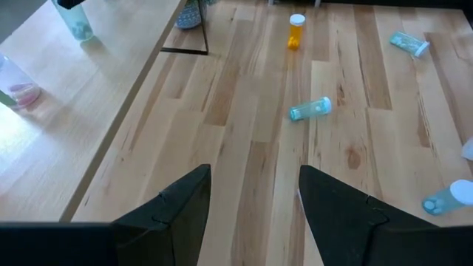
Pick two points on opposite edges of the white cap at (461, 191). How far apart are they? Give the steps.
True span ≈ 2.5 cm
Edges: (461, 179), (461, 202)
Apparent span = 202 − 179 = 23 px
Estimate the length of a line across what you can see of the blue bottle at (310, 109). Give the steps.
True span ≈ 6.6 cm
Edges: (289, 116), (330, 103)
Apparent span = √((330 − 289)² + (116 − 103)²) = 43 px
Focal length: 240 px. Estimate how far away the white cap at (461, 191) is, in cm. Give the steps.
Depth = focal length × true span ÷ apparent span = 240 × 2.5 ÷ 23 = 26.1 cm
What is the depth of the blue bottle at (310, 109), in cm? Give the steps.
Depth = focal length × true span ÷ apparent span = 240 × 6.6 ÷ 43 = 36.8 cm
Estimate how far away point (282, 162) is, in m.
0.350
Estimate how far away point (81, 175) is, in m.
0.194
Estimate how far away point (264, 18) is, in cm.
53.4
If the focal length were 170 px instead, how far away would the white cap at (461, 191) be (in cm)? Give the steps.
Depth = focal length × true span ÷ apparent span = 170 × 2.5 ÷ 23 = 18.5 cm
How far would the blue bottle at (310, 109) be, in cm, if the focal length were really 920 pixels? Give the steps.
Depth = focal length × true span ÷ apparent span = 920 × 6.6 ÷ 43 = 141.2 cm
